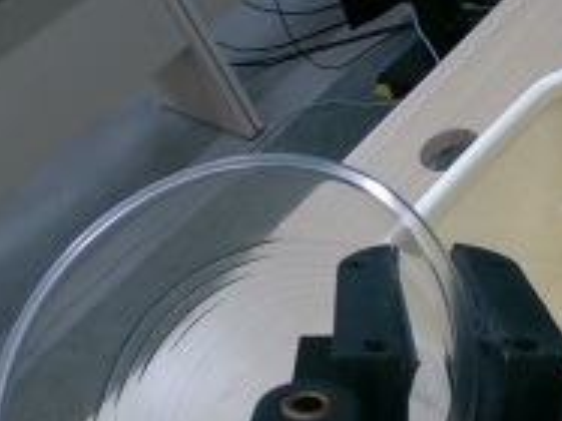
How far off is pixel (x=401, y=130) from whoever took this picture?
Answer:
0.55 m from the camera.
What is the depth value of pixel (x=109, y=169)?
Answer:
Estimated at 2.13 m.
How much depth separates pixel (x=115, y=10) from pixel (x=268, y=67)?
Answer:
My estimate is 0.51 m.
